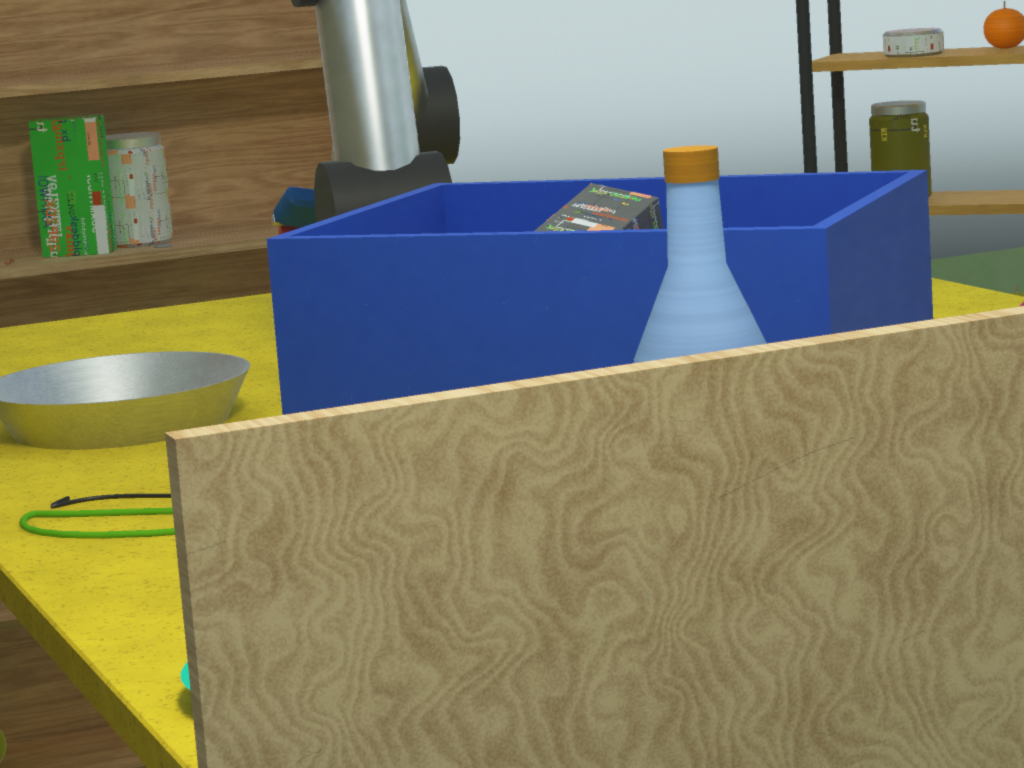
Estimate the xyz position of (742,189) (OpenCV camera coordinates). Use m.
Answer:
(0.176, -0.148, 1.947)

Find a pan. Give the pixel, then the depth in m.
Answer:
(114, 385), 2.388 m

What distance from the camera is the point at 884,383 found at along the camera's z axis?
4.544 ft

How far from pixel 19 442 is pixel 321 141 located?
1349 mm

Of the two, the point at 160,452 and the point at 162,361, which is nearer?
the point at 160,452

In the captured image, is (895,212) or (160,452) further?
(160,452)

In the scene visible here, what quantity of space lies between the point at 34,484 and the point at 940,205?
1825 millimetres

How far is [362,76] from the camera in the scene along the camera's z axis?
7.039 ft

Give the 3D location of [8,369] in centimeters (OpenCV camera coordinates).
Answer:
(-51.9, -1.5, 263.1)

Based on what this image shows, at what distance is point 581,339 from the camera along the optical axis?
1.707 m

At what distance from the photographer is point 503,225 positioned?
2025 millimetres

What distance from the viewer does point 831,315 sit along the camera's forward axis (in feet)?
5.394

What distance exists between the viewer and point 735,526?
136.3cm

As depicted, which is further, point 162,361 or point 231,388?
point 162,361

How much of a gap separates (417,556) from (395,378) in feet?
1.570

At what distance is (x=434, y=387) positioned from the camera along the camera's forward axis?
175.4 centimetres

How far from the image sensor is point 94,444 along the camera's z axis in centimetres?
219.7

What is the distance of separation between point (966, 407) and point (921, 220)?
50.0cm
